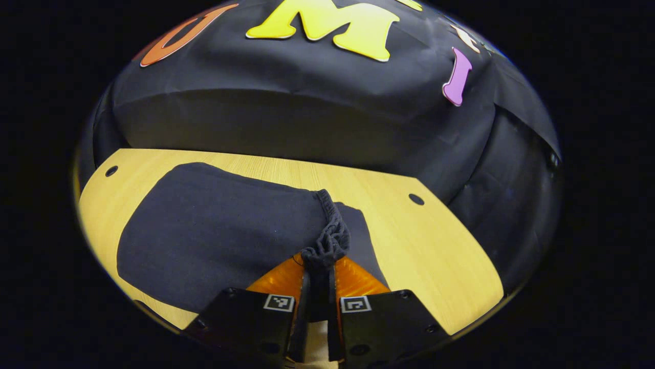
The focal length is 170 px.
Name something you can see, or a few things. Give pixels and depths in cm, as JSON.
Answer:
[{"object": "pale wood-grain table", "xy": [424, 246], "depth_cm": 25.4}]

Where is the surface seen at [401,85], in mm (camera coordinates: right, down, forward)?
(187, -290, 298)

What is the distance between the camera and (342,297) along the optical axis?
0.229ft

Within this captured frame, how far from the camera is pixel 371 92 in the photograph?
0.299 metres

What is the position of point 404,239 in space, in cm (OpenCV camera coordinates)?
(14.1, 10.5, 25.8)

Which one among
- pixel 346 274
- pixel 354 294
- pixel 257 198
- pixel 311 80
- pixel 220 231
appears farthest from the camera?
pixel 311 80

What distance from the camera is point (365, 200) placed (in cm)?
33.2

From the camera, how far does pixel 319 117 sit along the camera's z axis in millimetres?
329

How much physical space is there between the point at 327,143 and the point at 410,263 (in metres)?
0.334

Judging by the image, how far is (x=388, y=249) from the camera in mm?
230

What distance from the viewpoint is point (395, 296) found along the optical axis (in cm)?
6.5

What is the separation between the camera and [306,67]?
24.5 centimetres

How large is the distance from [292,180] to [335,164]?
0.476 feet

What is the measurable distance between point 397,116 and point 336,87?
7.18 inches

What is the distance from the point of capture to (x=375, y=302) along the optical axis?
0.062 m

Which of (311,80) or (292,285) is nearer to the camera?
(292,285)

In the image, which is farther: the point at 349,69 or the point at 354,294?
the point at 349,69

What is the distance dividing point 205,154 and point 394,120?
481 mm
